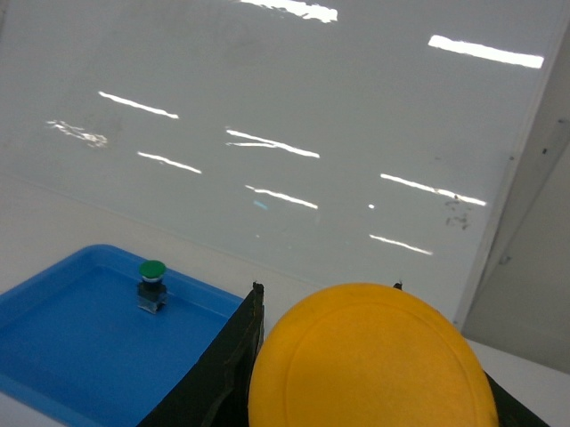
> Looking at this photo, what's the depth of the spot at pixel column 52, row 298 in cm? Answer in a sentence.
Measured from the camera, the spot at pixel column 52, row 298 is 52.6 cm away.
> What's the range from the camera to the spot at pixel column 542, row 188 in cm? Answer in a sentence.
From the viewpoint of this photo, the spot at pixel column 542, row 188 is 61.3 cm away.
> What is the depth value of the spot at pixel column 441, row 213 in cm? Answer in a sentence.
The spot at pixel column 441, row 213 has a depth from the camera of 65.2 cm.
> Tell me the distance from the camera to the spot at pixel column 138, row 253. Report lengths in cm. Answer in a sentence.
Relative to the camera, the spot at pixel column 138, row 253 sits at a depth of 66.2 cm.
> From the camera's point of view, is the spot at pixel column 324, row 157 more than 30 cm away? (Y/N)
Y
